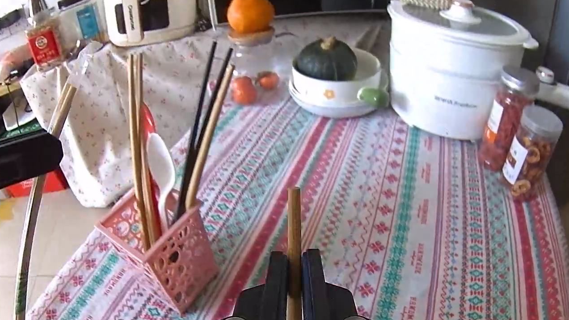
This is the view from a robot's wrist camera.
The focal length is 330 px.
narrower than 7cm, the dark squash near (327, 59)? True or false?
false
How far from the white pot near (449, 57) is the dark squash near (327, 59)?
19.6cm
Depth reading at the wooden chopstick near (198, 162)?
26.8cm
